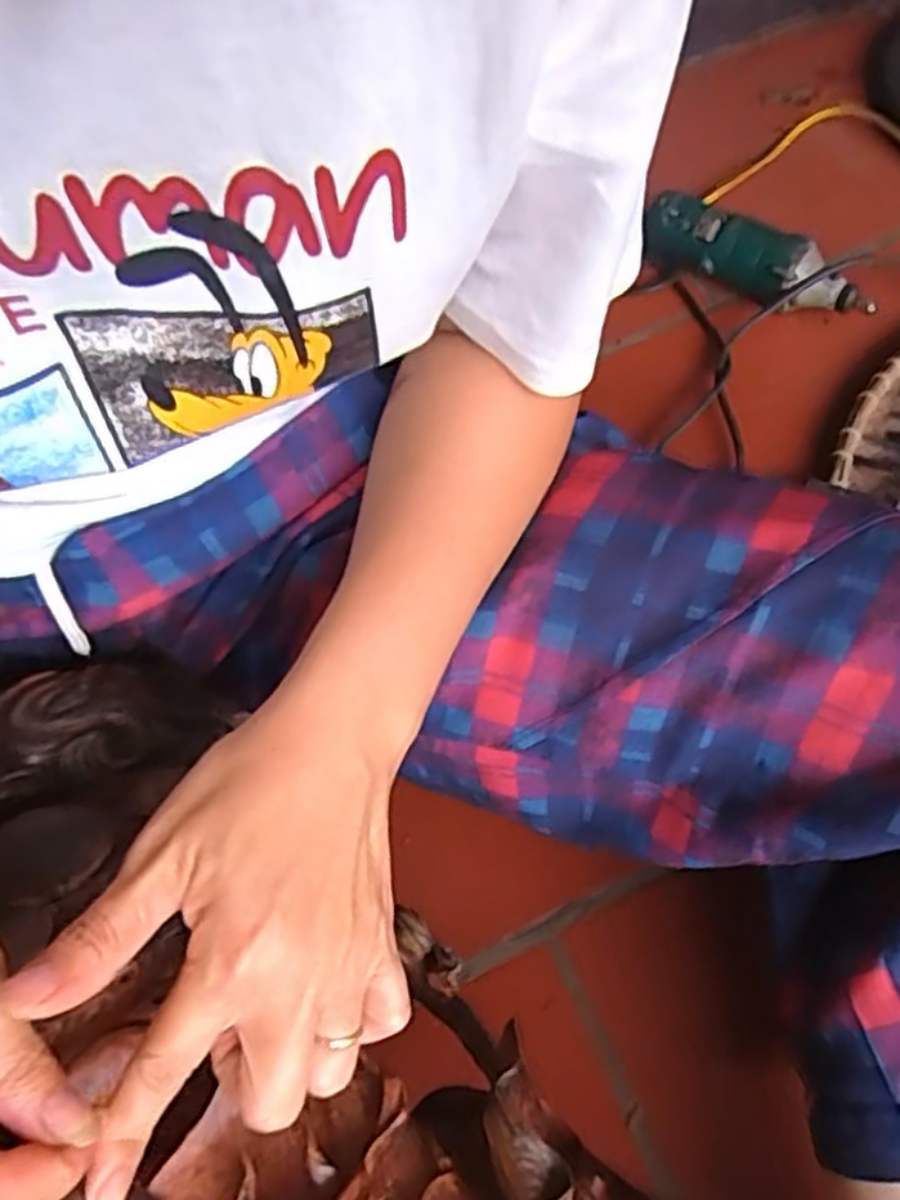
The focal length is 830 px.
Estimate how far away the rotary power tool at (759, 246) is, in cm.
69.7
